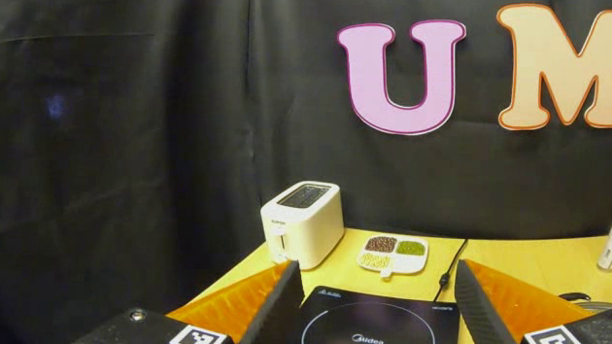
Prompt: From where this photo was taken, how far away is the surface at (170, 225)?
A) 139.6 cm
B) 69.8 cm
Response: B) 69.8 cm

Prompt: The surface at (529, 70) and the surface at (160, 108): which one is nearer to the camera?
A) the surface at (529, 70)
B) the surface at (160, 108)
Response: A) the surface at (529, 70)

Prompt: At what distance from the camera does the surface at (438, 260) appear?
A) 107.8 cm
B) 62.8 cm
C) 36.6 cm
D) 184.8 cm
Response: B) 62.8 cm

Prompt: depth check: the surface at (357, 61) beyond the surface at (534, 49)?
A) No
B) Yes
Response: B) Yes

